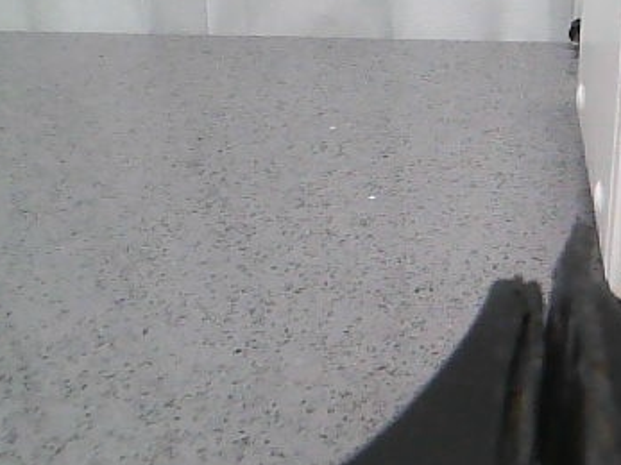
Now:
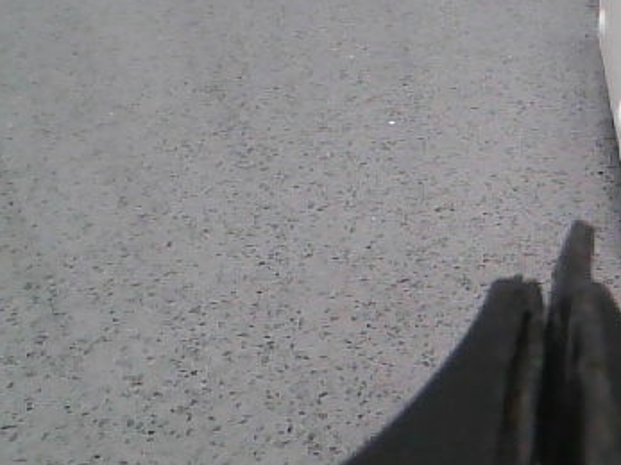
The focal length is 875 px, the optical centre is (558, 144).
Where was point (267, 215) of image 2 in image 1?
[244, 299]
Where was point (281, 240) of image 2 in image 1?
[258, 326]
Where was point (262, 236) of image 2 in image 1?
[239, 322]
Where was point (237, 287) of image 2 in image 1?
[212, 377]
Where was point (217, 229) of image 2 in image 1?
[194, 315]
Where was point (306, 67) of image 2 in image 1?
[287, 139]
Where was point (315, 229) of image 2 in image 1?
[293, 313]
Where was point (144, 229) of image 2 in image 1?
[119, 315]
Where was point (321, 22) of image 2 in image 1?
[302, 92]
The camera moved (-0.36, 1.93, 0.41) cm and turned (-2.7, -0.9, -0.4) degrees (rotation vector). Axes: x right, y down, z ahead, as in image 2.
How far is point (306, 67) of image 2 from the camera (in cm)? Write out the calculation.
Match in image 1: (287, 139)
Lens distortion: small
Corrected for the turn = (287, 139) rotated by (2.7, 0.9, 0.4) degrees = (302, 96)
Shift in y = 96 - 67 = 29 px
Pixels from centre = 96 - 144 = -48 px
Depth = (focal length · move down - pixels from centre · move ahead) / shift = (875 · 1.93 - (-48) · 0.41) / 29 = (1688.75 - (-19.68)) / 29 = 1708.43 / 29 = 58.9 cm
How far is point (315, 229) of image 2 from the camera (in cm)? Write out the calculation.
Match in image 1: (293, 313)
Lens distortion: small
Corrected for the turn = (293, 313) rotated by (2.7, 0.9, 0.4) degrees = (309, 268)
Shift in y = 268 - 229 = 39 px
Pixels from centre = 268 - 144 = 124 px
Depth = (focal length · move down - pixels from centre · move ahead) / shift = (875 · 1.93 - 124 · 0.41) / 39 = (1688.75 - 50.84) / 39 = 1637.91 / 39 = 42.0 cm
